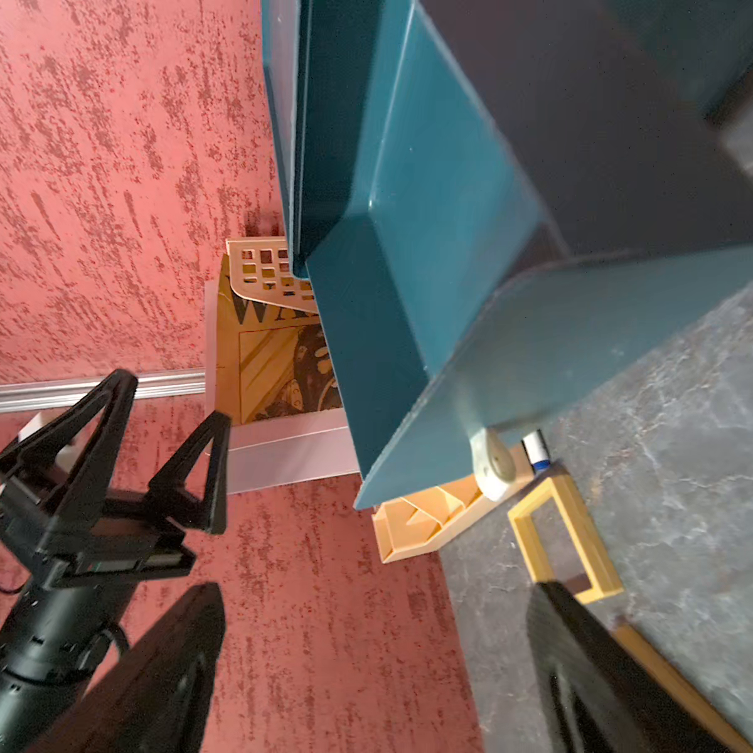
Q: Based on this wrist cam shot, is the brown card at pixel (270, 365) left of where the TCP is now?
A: Yes
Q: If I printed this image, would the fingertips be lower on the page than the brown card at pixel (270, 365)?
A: Yes
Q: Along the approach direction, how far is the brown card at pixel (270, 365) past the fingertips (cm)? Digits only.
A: 34.7
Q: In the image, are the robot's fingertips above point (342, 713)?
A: Yes
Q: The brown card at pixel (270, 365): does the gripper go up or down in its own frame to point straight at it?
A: down
